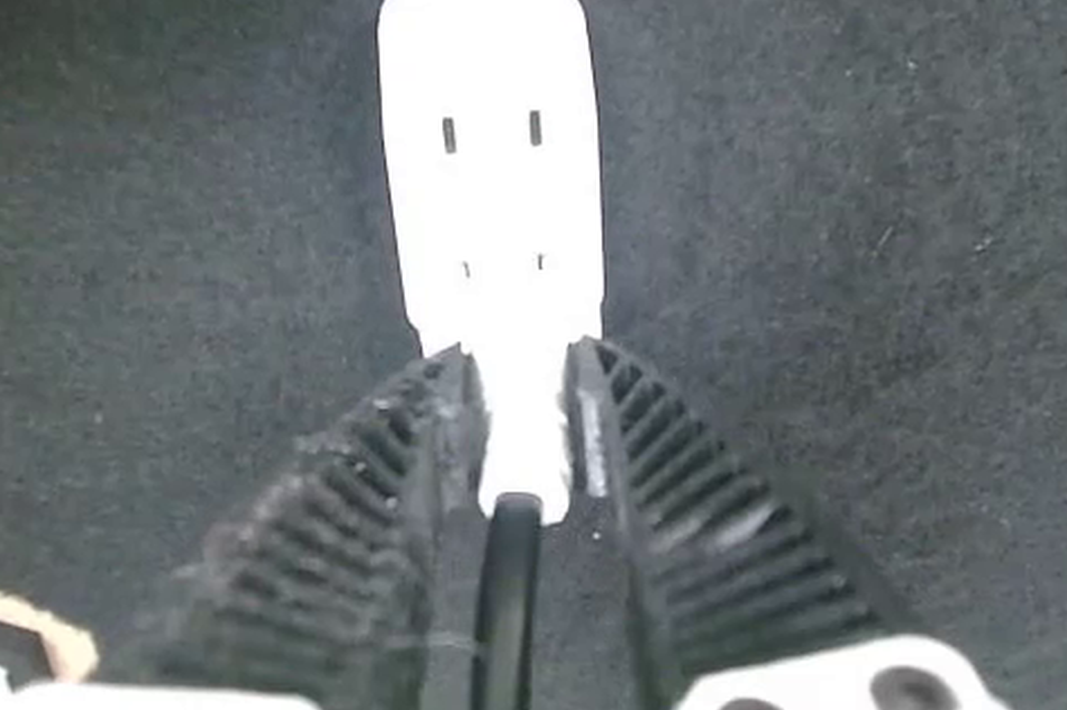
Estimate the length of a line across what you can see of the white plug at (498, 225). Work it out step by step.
Actual size ≈ 2.8 cm
Opposite edges: (396, 232), (600, 220)
Size in pixels = √((600 - 396)² + (232 - 220)²) = 204 px
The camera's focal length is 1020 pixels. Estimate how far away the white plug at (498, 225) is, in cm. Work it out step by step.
Distance from the camera = focal length × actual size / size in pixels = 1020 × 2.8 / 204 = 14.0 cm
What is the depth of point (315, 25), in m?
0.147
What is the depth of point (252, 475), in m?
0.173
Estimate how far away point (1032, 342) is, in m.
0.181
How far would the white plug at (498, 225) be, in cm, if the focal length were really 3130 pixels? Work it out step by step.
Distance from the camera = focal length × actual size / size in pixels = 3130 × 2.8 / 204 = 43.0 cm
